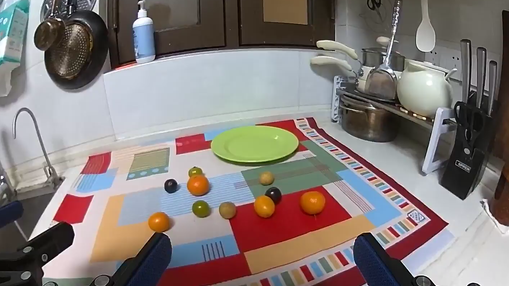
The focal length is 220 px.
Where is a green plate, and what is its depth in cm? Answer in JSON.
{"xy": [256, 143], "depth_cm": 57.9}
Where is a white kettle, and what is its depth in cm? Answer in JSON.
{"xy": [424, 88], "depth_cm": 37.7}
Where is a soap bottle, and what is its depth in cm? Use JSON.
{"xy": [144, 41], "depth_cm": 46.3}
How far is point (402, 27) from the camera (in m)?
0.51
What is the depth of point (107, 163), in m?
0.52
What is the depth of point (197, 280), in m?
0.24
